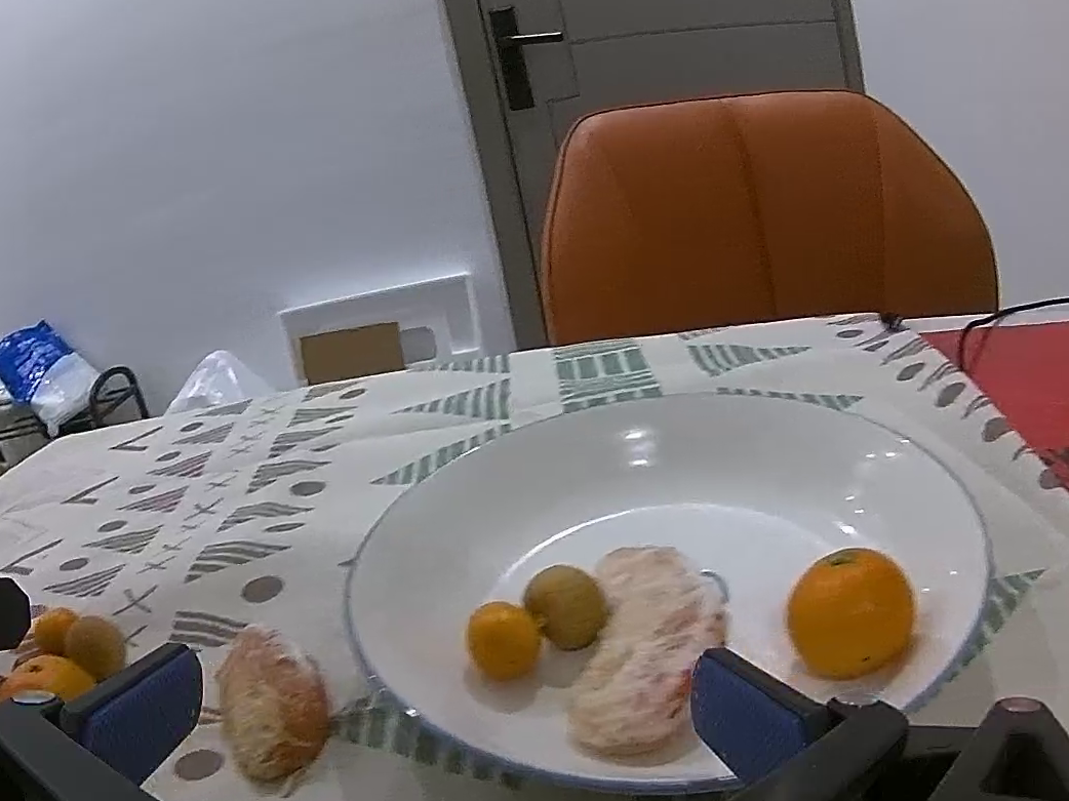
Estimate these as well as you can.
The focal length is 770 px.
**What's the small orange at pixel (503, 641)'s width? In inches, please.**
Approximately 0.9 inches.

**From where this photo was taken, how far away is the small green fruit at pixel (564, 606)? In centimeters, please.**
Around 23.2 centimeters.

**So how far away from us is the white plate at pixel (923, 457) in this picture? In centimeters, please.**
22.8 centimeters, roughly.

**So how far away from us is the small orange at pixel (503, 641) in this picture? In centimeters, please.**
It's roughly 22.7 centimeters from the lens.

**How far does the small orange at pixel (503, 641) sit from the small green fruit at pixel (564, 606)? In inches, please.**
Straight line: 0.9 inches.

